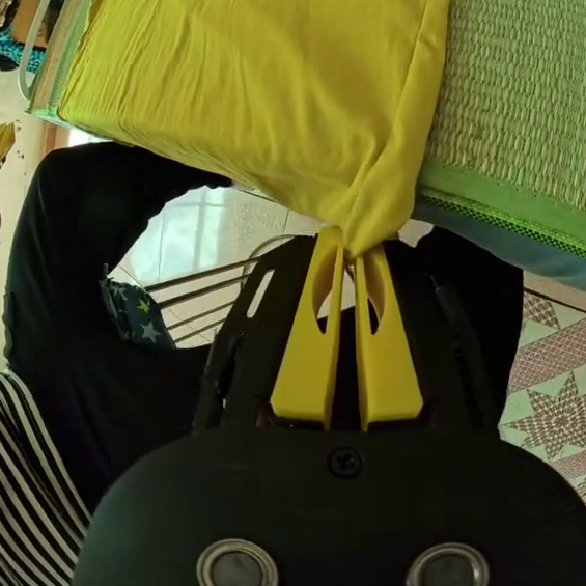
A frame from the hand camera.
* **distance between the surface at (548, 249) and the surface at (312, 71):** 199 mm
* **far object the surface at (556, 187) vs the surface at (312, 71):** The surface at (312, 71)
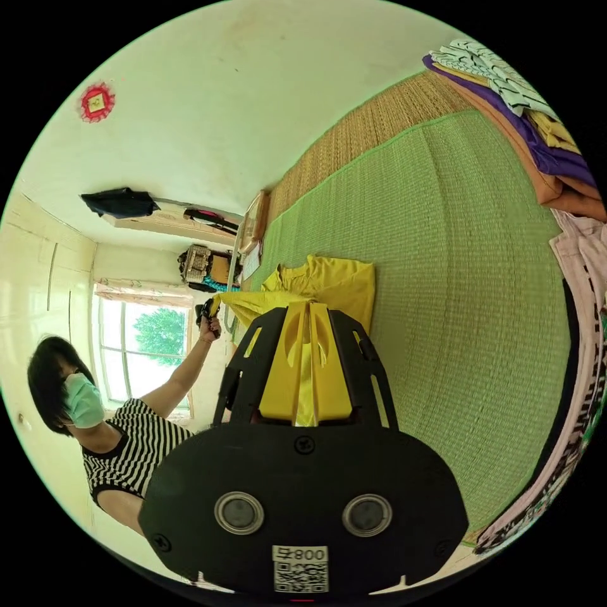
* **distance between the surface at (270, 257) and the surface at (272, 255):** 24 mm
* **far object the surface at (272, 255) vs the surface at (185, 415):** The surface at (185, 415)
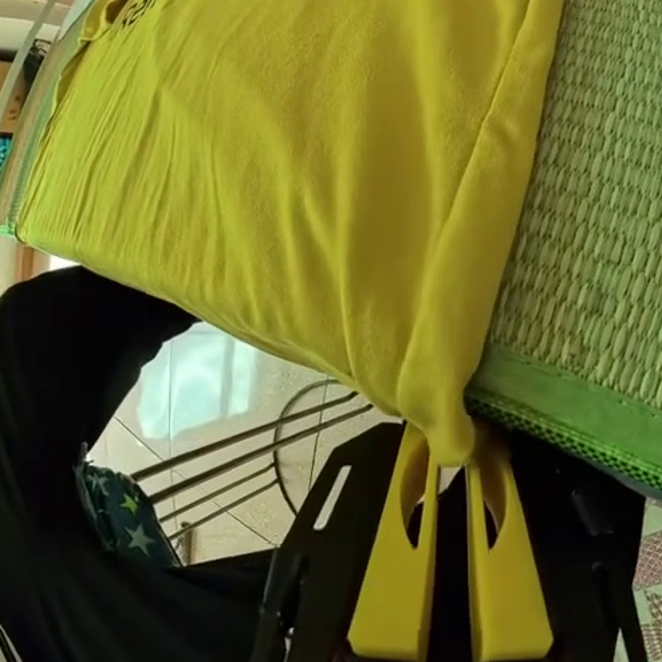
* **distance between the surface at (614, 140) and the surface at (586, 227):** 37 mm
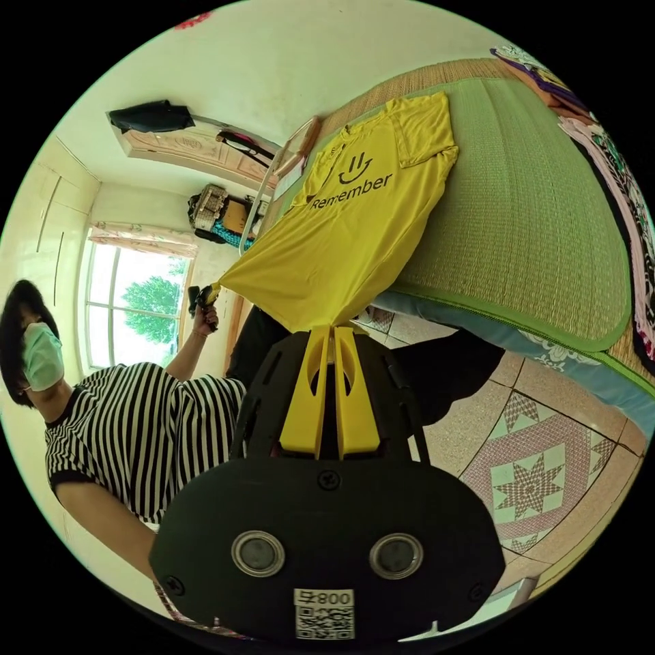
* **distance between the surface at (178, 211) and the surface at (488, 415):** 4876 mm
